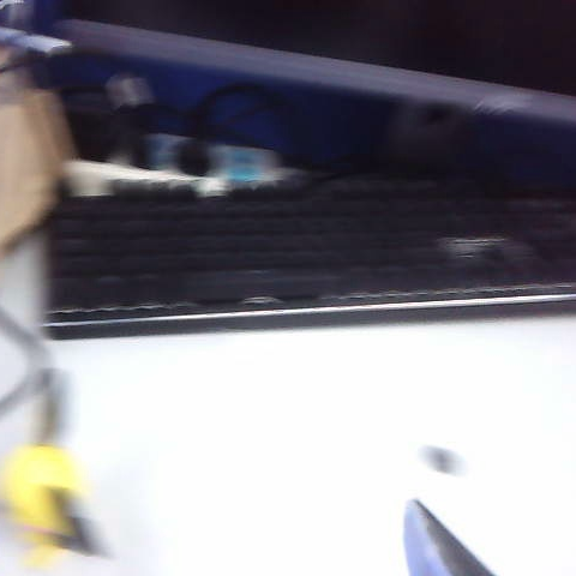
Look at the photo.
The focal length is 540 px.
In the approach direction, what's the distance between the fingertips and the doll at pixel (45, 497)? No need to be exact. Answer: 0.07 m more.
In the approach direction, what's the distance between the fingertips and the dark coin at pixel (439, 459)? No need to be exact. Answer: 0.15 m more.
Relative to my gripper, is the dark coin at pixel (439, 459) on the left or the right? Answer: Right, I think.
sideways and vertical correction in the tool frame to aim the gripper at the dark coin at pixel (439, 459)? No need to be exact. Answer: You'd move 0.11 m to the right and 0.14 m down.
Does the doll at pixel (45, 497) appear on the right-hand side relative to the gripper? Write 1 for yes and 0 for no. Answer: 0
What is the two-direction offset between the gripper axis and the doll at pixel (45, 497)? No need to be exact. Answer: To line the gripper up with the doll at pixel (45, 497) in its own frame, it should move 0.06 m to the left and 0.08 m down.
